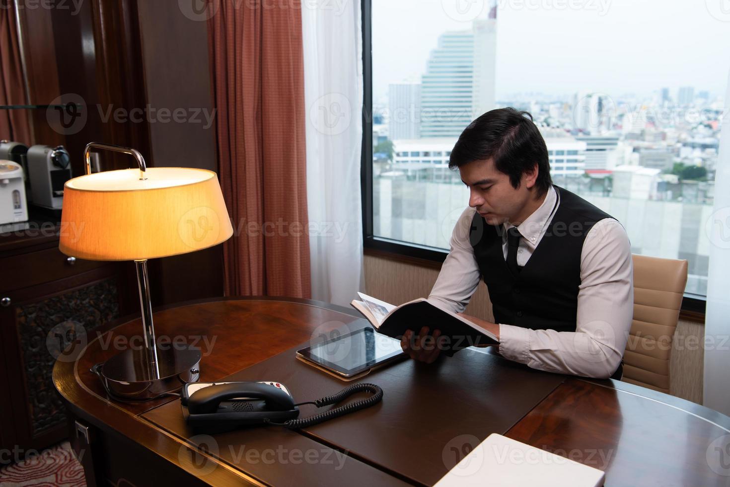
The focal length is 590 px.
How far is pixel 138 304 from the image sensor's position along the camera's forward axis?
270 cm

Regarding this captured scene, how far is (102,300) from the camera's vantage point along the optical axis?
2.55m

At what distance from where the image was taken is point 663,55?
216 centimetres

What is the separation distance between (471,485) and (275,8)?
2377 millimetres

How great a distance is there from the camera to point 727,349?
1.97 metres

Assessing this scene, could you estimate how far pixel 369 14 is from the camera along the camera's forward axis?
2.88 metres

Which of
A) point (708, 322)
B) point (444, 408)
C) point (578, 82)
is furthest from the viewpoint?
point (578, 82)

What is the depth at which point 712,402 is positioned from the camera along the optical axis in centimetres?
201

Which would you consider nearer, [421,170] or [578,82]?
[578,82]

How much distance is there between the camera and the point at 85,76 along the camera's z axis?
103 inches

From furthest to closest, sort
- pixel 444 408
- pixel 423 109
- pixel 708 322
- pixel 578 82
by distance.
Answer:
pixel 423 109
pixel 578 82
pixel 708 322
pixel 444 408

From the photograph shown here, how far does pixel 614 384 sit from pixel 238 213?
2109 millimetres

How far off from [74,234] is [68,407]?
409 mm

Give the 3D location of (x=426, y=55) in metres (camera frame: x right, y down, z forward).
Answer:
(0.29, -0.88, 2.76)

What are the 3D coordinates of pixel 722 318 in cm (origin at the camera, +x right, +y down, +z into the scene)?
(119, 25, 196)

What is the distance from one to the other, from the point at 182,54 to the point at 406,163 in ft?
3.78

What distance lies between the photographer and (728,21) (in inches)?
77.7

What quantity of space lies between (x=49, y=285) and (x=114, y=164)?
0.60 meters

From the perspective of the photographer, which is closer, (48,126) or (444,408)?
(444,408)

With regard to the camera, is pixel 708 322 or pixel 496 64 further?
pixel 496 64

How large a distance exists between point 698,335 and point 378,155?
1634 mm

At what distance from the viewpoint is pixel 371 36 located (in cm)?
293

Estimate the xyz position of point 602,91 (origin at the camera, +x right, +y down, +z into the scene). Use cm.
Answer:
(93, -59, 231)
